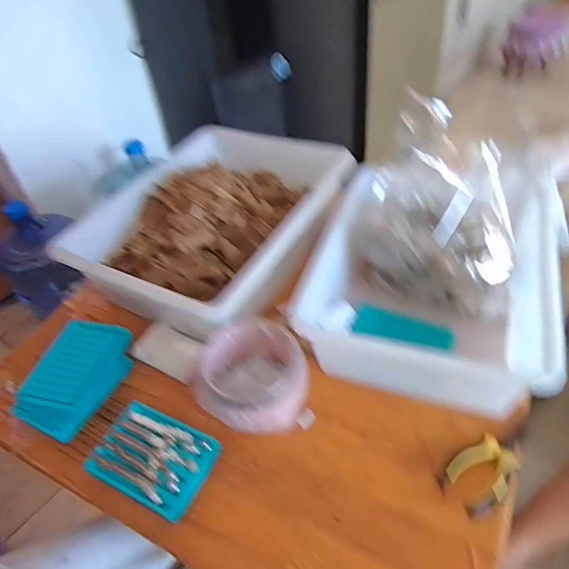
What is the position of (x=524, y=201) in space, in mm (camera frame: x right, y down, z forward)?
(605, -208, 1110)

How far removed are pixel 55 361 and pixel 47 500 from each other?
63.6cm

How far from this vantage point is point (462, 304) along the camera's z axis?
60.3 centimetres

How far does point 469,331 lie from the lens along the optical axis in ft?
1.999

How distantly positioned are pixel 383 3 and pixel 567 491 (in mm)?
1305

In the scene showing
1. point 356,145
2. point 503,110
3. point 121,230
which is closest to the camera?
point 121,230

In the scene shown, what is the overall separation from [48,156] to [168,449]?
3.829 feet

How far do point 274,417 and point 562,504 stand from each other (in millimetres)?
607

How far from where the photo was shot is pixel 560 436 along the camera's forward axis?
1172 mm

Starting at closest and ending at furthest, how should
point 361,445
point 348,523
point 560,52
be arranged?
point 348,523 → point 361,445 → point 560,52

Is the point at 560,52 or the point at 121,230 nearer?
the point at 121,230

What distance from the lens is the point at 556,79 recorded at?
2177 millimetres

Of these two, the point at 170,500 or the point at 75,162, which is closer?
the point at 170,500

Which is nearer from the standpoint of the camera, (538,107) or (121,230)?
(121,230)

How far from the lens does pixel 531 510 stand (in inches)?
31.55

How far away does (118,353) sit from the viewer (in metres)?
0.618

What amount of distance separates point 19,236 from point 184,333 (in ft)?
2.400

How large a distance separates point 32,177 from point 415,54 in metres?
1.293

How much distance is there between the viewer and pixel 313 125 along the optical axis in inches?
63.50

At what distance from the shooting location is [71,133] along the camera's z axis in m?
1.379

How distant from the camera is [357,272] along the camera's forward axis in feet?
2.247

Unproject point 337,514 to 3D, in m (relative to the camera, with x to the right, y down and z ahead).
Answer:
(0.056, 0.246, 0.469)

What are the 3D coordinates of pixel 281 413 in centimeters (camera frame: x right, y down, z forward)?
(-0.3, 15.3, 52.1)
